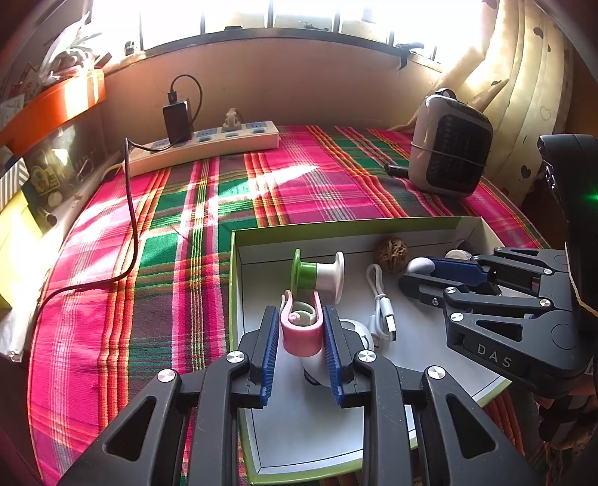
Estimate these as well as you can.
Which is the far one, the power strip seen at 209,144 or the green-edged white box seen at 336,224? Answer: The power strip, I'd say.
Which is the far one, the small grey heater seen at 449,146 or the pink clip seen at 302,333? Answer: The small grey heater, I'd say.
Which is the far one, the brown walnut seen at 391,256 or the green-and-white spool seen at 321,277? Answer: The brown walnut, I'd say.
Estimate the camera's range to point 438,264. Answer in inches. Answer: Roughly 6.1in.
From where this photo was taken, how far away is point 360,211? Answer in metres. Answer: About 0.227m from the camera.
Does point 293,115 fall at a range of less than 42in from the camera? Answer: yes
